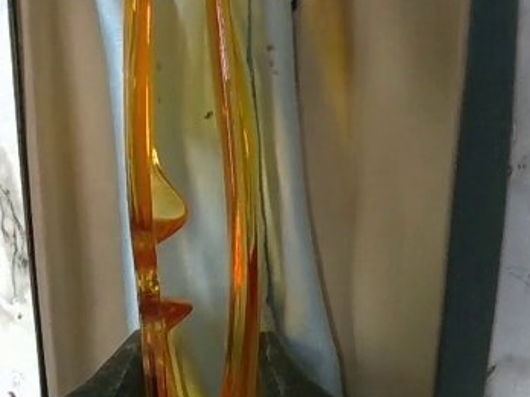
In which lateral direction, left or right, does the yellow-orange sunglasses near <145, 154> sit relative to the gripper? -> left
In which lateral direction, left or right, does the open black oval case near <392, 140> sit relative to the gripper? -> right
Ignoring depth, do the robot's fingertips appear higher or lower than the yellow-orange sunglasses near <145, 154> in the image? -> lower
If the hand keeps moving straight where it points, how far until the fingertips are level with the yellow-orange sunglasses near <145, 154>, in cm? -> 1.9 cm
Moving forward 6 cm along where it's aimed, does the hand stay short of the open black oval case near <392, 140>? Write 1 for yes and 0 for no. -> 0
